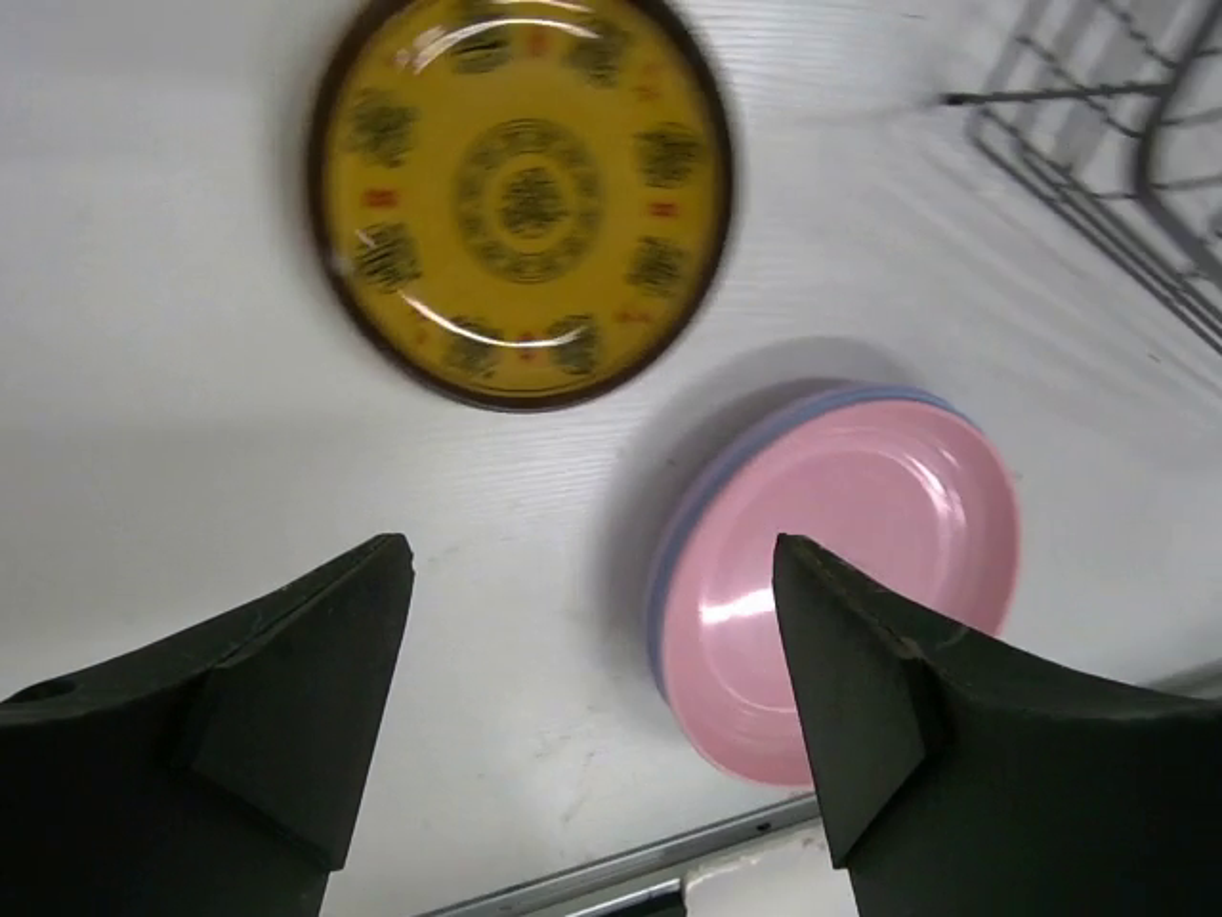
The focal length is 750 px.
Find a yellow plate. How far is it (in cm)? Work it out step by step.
Position in the image: (524, 167)
Edges: (310, 204), (730, 204)
Apparent size = 730 - 310 = 420 px
Physical size: about 14.7 cm
Depth = focal length * physical size / apparent size = 750 * 14.7 / 420 = 26.2 cm
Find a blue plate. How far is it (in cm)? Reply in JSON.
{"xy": [757, 438], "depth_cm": 31.0}
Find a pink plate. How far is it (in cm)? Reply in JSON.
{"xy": [898, 486], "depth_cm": 36.4}
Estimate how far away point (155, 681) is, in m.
0.08
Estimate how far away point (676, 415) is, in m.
0.32
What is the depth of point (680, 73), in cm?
25.7
